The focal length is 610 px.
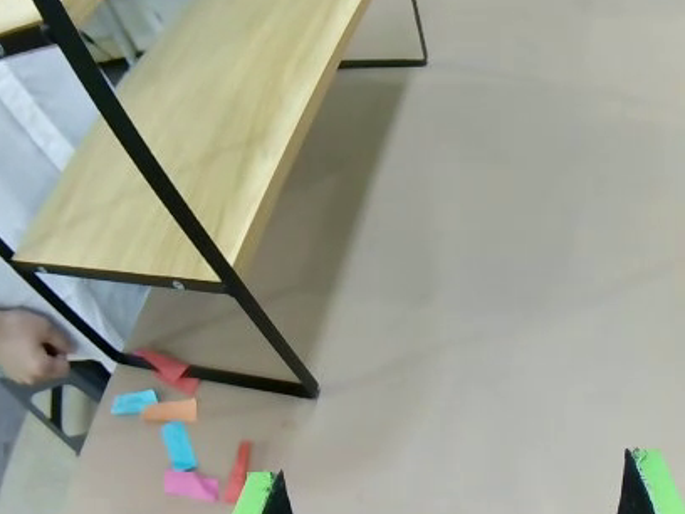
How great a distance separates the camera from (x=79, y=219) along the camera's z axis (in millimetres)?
413

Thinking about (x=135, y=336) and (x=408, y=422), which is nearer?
(x=408, y=422)

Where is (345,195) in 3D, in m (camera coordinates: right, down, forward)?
(0.002, -0.058, 0.576)

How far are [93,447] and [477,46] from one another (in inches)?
22.79

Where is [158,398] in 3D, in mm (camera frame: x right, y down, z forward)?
(-160, 119, 500)

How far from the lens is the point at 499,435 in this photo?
1.319 feet

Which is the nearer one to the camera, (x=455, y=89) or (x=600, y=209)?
(x=600, y=209)

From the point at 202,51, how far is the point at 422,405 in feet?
1.128

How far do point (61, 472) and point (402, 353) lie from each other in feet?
4.584

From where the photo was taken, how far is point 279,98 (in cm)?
42.3

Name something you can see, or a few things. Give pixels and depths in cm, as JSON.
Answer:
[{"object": "shelf", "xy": [207, 101], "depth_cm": 44.9}]

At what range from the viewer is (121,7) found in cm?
117.4

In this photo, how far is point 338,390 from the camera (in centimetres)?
45.9

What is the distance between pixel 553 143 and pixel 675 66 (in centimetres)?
18.9

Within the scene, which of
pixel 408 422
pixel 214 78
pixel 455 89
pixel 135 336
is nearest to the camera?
pixel 408 422

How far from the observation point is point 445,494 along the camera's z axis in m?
0.389

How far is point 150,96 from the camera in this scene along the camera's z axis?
1.572 ft

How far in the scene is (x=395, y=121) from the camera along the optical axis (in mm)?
619
